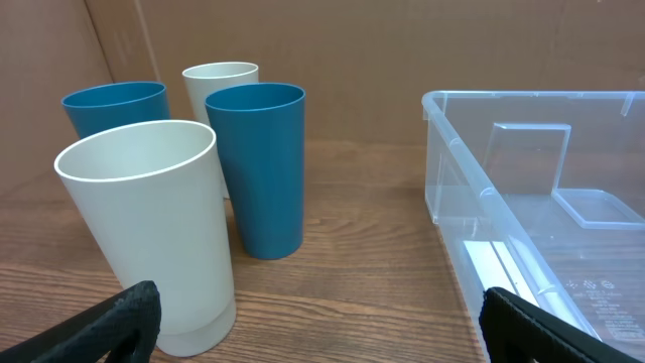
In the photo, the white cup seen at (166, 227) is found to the left of the gripper.
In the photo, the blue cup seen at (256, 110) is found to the left of the gripper.
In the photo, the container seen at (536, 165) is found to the right of the gripper.
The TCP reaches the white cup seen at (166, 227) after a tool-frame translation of 9 cm left, 3 cm down and 9 cm forward.
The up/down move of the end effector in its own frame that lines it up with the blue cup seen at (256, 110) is 1 cm up.
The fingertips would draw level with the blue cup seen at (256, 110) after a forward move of 18 cm.
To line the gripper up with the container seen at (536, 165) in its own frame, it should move 27 cm right and 9 cm down.
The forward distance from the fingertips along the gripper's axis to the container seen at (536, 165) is 31 cm.
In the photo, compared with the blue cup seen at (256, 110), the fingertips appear lower.
